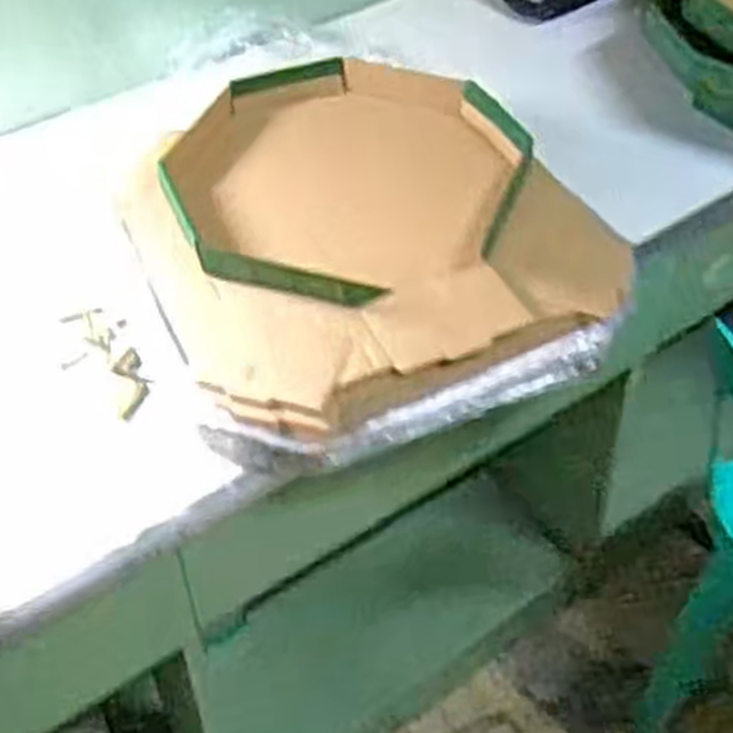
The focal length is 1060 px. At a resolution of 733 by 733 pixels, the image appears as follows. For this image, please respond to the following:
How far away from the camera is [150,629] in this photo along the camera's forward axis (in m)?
1.333

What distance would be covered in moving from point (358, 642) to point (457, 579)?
0.166 metres

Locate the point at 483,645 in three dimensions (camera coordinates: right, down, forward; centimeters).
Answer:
(16.2, 38.6, 149.4)

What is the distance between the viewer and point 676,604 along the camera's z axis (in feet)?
4.865

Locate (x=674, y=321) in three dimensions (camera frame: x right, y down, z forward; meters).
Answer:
(0.354, -0.053, 1.227)

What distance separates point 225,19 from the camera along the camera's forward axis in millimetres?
1224

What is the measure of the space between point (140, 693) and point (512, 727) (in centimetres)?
49.8

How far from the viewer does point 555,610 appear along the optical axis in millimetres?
1514

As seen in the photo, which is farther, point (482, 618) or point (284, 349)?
point (482, 618)

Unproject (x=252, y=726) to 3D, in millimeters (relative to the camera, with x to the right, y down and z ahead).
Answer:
(-147, 460, 1378)

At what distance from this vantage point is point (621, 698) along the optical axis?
145.1 centimetres

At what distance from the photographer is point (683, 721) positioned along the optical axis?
1.410 metres

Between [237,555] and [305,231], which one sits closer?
[305,231]

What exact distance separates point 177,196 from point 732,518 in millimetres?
688

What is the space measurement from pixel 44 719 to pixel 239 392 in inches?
27.58

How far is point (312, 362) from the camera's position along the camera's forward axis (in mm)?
832

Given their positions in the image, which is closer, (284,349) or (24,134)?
(284,349)

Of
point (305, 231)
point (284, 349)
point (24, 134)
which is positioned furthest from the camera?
point (24, 134)

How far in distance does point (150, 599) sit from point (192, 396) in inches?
22.22

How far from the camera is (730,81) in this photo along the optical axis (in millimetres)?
1128

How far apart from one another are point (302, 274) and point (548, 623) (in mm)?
824

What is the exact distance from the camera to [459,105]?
104.5 centimetres

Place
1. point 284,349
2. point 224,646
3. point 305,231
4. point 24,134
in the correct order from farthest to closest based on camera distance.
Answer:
point 224,646 → point 24,134 → point 305,231 → point 284,349
